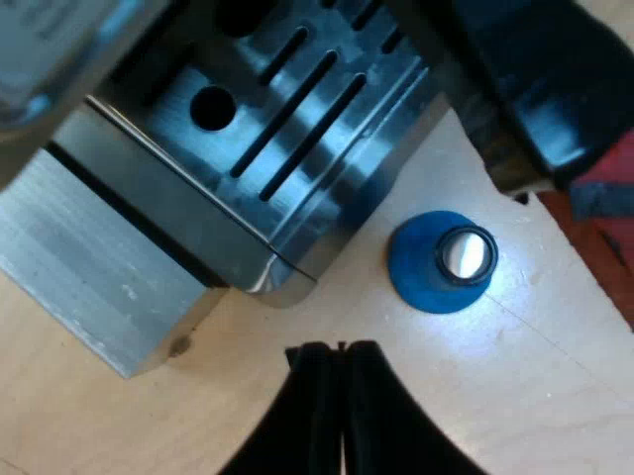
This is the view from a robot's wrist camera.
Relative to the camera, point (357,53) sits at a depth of 9.8 inches.
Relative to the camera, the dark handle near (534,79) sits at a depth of 4.4 inches.
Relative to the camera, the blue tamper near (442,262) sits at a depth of 9.1 inches.
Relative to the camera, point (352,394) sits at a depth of 3.8 inches.
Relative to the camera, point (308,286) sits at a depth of 10.9 inches.
